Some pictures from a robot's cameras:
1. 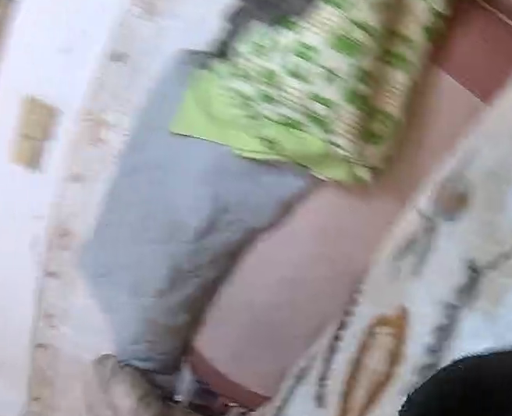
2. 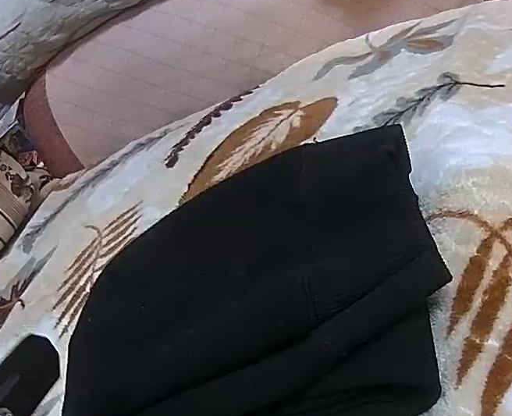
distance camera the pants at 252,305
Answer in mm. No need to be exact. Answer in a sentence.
I'd say 186 mm.
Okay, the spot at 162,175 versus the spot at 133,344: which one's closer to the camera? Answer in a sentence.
It looks like the spot at 133,344 is nearer.
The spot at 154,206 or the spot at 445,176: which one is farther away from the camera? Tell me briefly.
The spot at 154,206.
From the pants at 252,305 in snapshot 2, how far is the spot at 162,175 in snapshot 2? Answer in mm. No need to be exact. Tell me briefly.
Looks like 325 mm.
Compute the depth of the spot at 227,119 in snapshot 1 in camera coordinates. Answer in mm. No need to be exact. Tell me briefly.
Estimated at 657 mm.
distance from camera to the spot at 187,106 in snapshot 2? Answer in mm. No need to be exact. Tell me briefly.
657 mm.
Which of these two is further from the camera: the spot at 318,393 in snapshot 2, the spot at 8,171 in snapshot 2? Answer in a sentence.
The spot at 8,171 in snapshot 2 is more distant.
